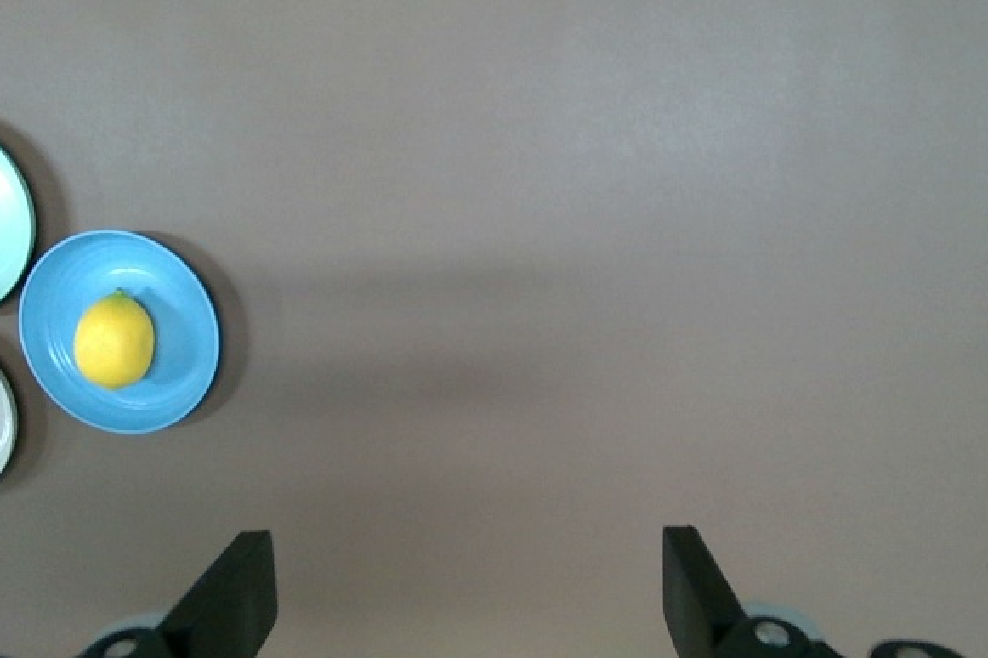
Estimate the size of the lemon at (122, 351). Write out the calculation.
Physical size ≈ 7.4 cm
Endpoints: (84, 313), (144, 373)
Size in pixels = sqrt((144 - 84)^2 + (373 - 313)^2) = 85 px
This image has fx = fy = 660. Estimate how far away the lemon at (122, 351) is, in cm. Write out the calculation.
Distance from the camera = focal length * physical size / size in pixels = 660 * 7.4 / 85 = 57.5 cm
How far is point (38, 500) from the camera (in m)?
0.690
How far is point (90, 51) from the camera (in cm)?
60.3
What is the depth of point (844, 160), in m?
0.567
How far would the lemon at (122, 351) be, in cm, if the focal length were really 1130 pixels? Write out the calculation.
Distance from the camera = focal length * physical size / size in pixels = 1130 * 7.4 / 85 = 98.4 cm
